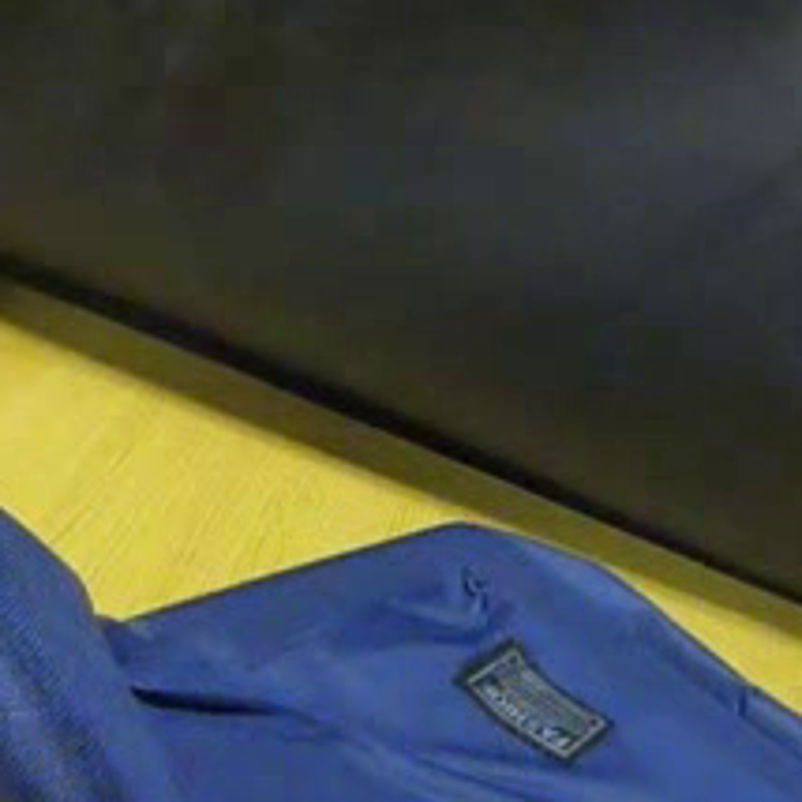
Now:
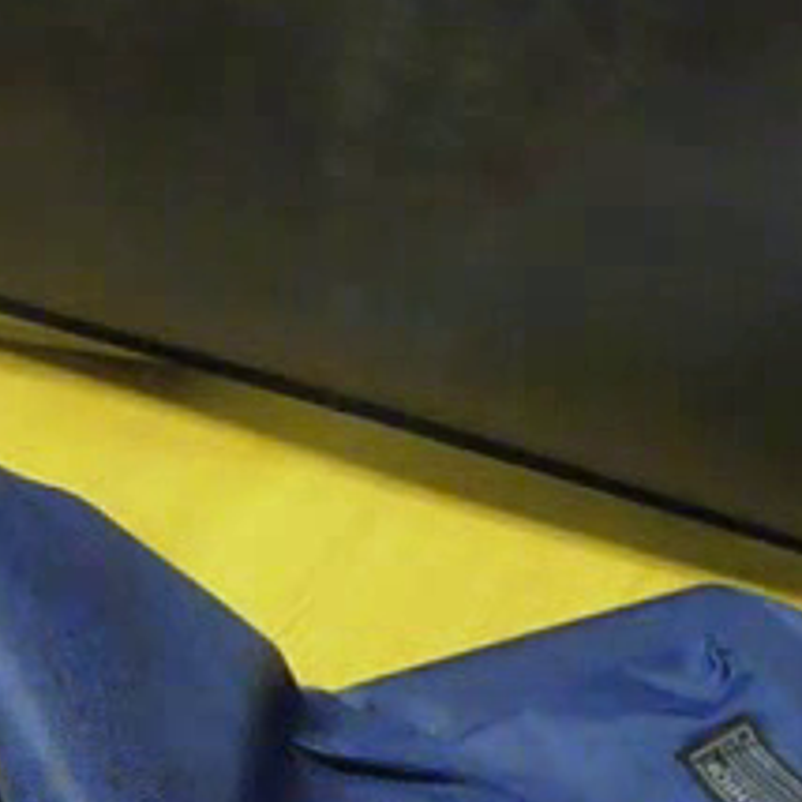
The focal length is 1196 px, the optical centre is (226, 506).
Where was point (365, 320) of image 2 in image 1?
[156, 224]
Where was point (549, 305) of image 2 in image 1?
[355, 230]
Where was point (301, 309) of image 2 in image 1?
[89, 205]
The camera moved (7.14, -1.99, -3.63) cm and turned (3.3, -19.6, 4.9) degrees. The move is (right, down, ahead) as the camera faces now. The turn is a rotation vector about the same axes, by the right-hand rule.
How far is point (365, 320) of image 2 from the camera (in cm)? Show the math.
Same point in image 1: (156, 224)
Lens distortion: too large to triangulate
Depth by eye ≈ 54.5 cm
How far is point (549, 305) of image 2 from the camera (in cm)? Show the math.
Same point in image 1: (355, 230)
Lens distortion: too large to triangulate
Depth by eye ≈ 49.6 cm
